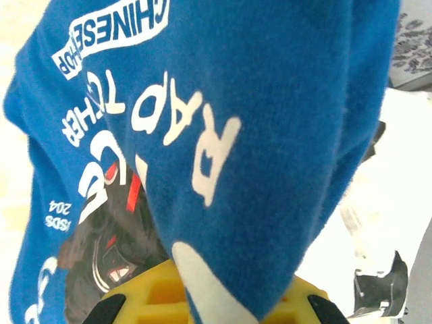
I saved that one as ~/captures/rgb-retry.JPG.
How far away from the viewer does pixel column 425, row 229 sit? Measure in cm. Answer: Around 22.8 centimeters
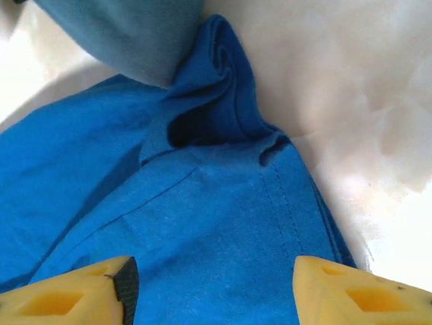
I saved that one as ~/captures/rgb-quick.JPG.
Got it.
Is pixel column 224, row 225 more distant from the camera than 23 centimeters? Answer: No
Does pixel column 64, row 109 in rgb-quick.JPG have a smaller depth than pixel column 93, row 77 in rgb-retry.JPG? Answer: No
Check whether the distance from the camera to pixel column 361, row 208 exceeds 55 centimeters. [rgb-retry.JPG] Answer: No
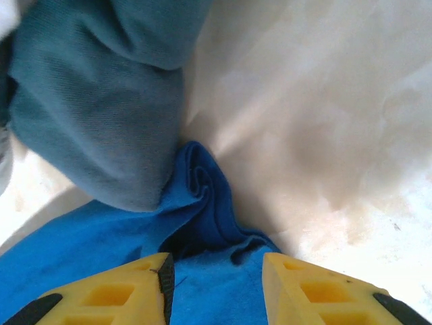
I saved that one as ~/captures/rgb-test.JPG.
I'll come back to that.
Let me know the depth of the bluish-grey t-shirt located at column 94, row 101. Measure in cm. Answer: Around 9.0 centimeters
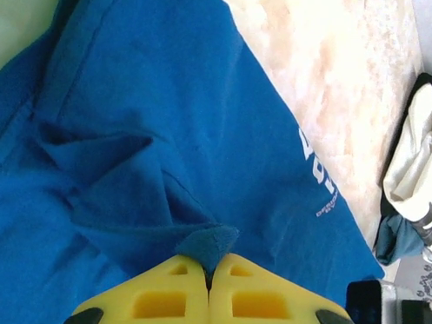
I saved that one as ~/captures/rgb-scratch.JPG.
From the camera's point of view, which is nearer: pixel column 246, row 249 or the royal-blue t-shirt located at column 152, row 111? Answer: The royal-blue t-shirt located at column 152, row 111
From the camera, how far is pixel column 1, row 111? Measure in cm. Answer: Around 12.0 centimeters
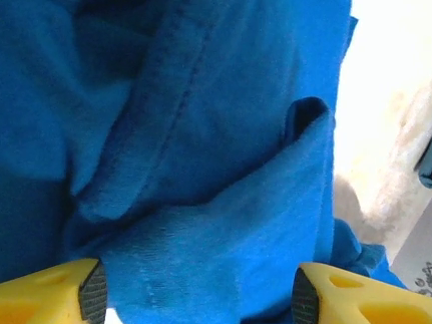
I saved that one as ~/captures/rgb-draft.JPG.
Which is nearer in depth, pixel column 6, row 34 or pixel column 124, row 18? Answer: Pixel column 6, row 34
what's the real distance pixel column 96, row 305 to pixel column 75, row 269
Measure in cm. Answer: Around 1.0 centimeters
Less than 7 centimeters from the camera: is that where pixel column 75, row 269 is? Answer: No
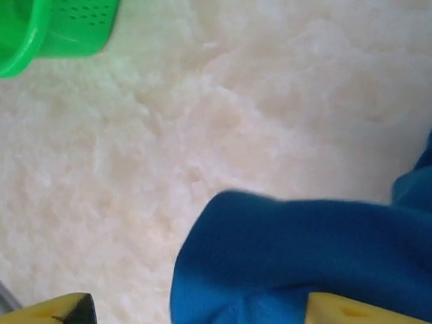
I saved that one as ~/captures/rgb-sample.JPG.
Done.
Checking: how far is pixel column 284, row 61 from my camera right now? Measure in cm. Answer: Around 26.8 centimeters
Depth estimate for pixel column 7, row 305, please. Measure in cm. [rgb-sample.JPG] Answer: Around 49.1 centimeters
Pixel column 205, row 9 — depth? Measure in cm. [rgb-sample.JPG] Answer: Around 30.4 centimeters
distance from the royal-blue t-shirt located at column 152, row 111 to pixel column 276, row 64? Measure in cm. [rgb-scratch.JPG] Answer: Around 13.6 centimeters
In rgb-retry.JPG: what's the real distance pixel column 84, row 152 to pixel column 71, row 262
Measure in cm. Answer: Around 5.6 centimeters
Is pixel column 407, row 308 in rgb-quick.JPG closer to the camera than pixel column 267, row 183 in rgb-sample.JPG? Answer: Yes
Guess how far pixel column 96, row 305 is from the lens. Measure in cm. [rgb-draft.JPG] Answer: Around 8.8 centimeters
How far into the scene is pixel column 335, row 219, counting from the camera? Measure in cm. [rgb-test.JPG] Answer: Around 11.1 centimeters
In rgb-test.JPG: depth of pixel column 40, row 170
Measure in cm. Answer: Around 19.1 centimeters
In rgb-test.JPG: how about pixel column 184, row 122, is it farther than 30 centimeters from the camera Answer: No
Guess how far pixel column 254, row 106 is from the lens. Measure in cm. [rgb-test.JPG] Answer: Around 11.4 centimeters
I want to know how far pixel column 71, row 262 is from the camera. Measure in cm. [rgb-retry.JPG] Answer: Around 13.3 centimeters
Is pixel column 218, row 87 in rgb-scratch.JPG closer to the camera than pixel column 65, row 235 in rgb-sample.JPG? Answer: Yes
